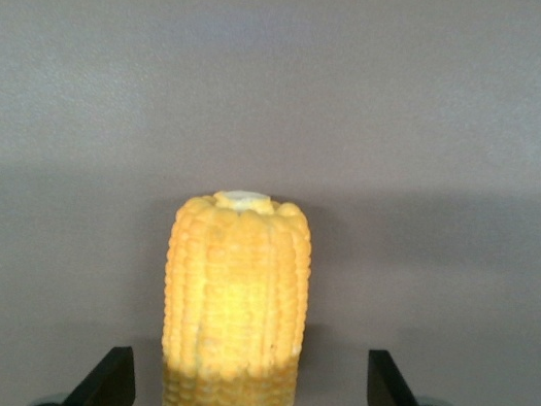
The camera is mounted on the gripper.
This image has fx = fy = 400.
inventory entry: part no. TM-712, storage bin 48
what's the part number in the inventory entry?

TM-712

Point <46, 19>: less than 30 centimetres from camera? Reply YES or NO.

YES

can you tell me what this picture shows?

a piece of yellow corn on the cob stands in front of a plain grey surface, with two dark gripper fingertips at the bottom of the view.

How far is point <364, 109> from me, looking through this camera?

about 15.6 centimetres

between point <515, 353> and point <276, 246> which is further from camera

point <515, 353>

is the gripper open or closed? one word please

open

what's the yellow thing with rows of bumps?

a corn cob

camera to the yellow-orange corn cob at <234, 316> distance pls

about 12.2 centimetres

